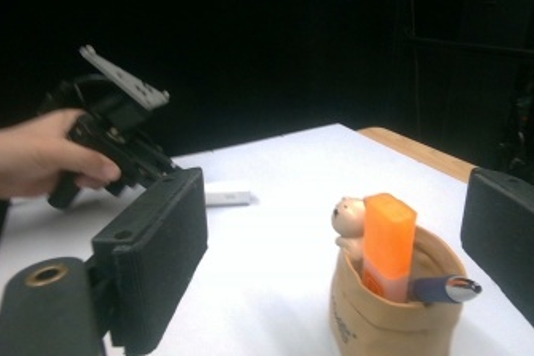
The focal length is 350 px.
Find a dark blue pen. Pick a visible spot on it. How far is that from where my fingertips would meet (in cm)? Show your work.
Where the fingertips would meet: pixel (324, 184), depth ≈ 11.2 cm
Dark blue pen: pixel (450, 288), depth ≈ 13.9 cm
Ahead = object depth − fingertip depth = 13.9 − 11.2 = 2.7 cm
Right of the fingertips ≈ 5.3 cm
Down from the fingertips ≈ 4.3 cm
Straight-line distance = √(ahead² + right² + down²) = √(2.7² + 5.3² + 4.3²) = 7.3 cm
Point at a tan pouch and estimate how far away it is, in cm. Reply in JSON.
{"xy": [380, 328], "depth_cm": 18.1}
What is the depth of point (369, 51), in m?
1.453
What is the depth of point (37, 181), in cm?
33.9
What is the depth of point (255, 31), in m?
1.112
